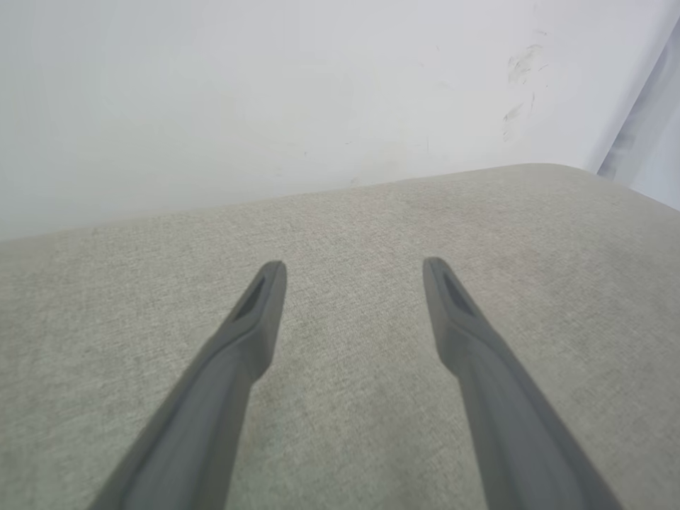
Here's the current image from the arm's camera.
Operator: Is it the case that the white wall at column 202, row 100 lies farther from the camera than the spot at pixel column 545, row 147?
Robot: no
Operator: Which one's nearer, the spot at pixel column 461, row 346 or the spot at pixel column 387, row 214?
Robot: the spot at pixel column 461, row 346
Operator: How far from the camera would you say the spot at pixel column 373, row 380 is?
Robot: 0.164 meters
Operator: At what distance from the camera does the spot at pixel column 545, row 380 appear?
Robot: 0.169 meters
